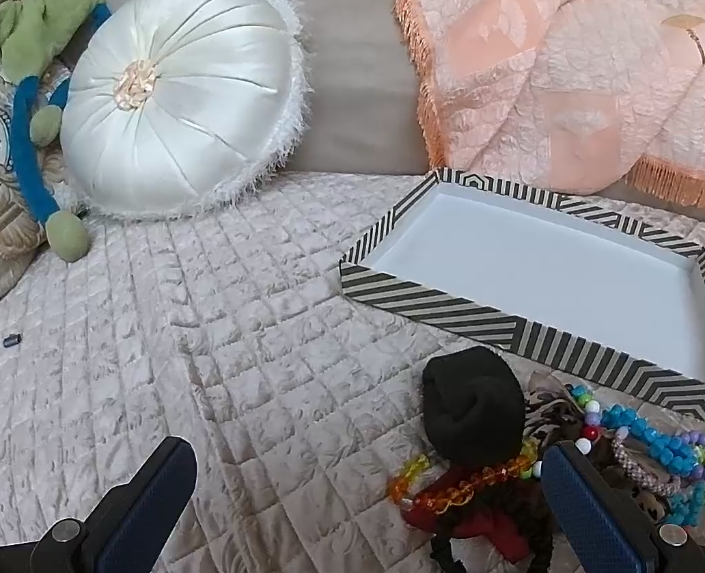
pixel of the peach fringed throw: 613,42
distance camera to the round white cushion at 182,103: 0.456 m
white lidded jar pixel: White lidded jar not visible
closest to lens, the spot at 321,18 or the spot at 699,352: The spot at 699,352
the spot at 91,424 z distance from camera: 0.262 m
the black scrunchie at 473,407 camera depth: 0.188 m
